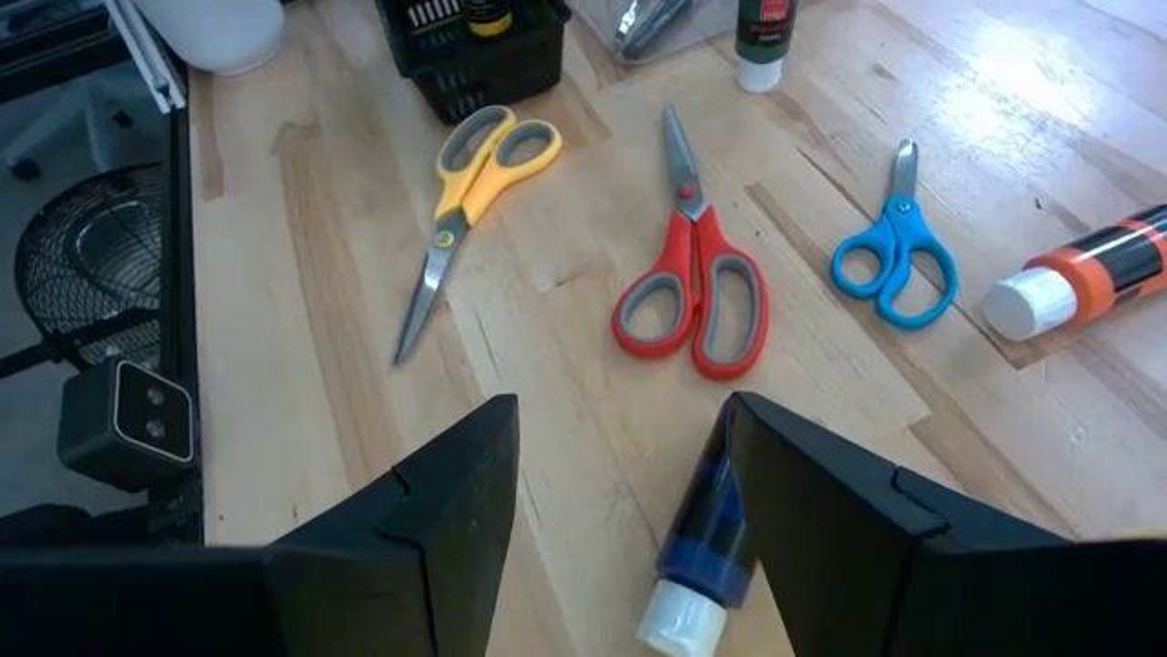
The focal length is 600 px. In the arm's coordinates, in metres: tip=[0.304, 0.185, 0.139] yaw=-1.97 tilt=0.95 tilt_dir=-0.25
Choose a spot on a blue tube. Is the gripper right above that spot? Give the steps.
Blue tube: pixel (706, 548)
Spot straight below the gripper: (682, 561)
Gap right in the picture ≈ 0.008 m
Gap up in the picture ≈ 0.003 m
Picture right, in the arm's axes = (cos(yaw), sin(yaw)) = (cos(-1.97), sin(-1.97)) = (-0.389, -0.921)
Picture up, in the arm's axes = (-sin(yaw), cos(yaw)) = (0.921, -0.389)
Move = gap right × picture right + gap up × picture up = 0.008 × (-0.389, -0.921) + 0.003 × (0.921, -0.389) = (0.000, -0.009) m
New position = tip + move = (0.304, 0.185) + (0.000, -0.009) = (0.304, 0.176) m
Length of the move = √(0.000² + (-0.009)²) = 0.009 m
Lined up (within 0.02 m)? 0.009 < 0.02, so yes
